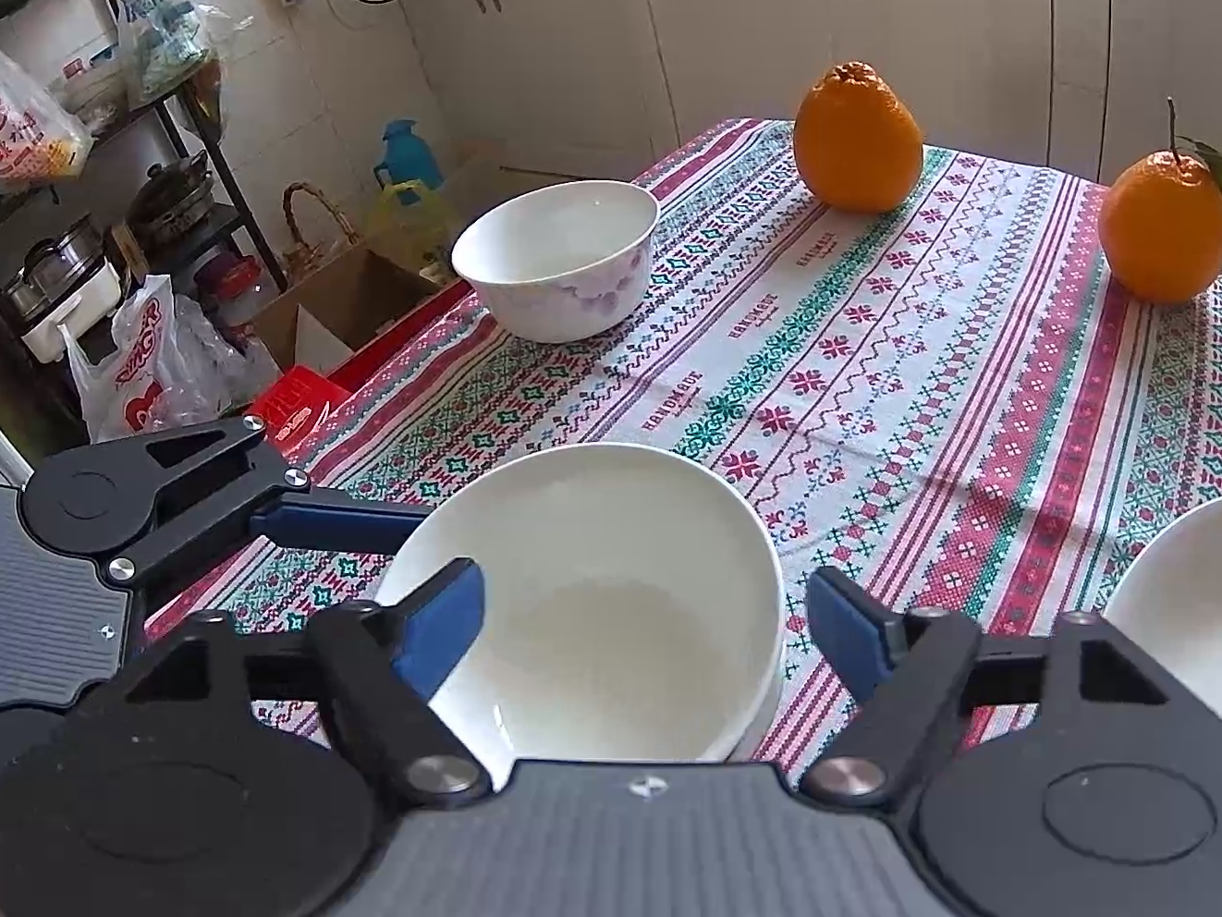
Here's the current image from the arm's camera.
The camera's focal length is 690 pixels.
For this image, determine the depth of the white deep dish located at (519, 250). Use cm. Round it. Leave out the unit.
39

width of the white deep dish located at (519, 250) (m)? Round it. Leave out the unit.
0.09

